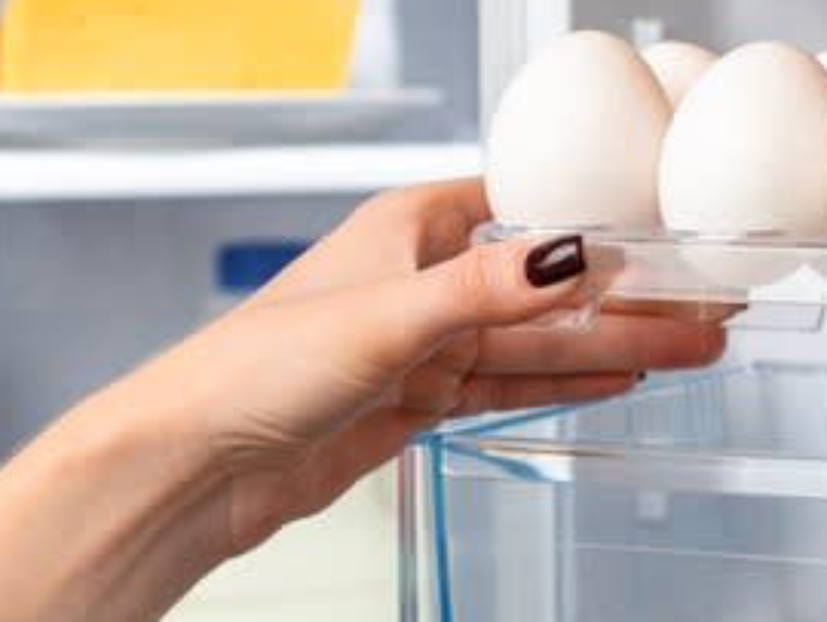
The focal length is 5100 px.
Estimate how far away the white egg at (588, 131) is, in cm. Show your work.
Edge pixels: (577, 31), (577, 231)
Physical size ≈ 4.9 cm
Size in the image = 231 - 31 = 200 px
Depth = focal length × physical size / size in the image = 5100 × 4.9 / 200 = 125.0 cm
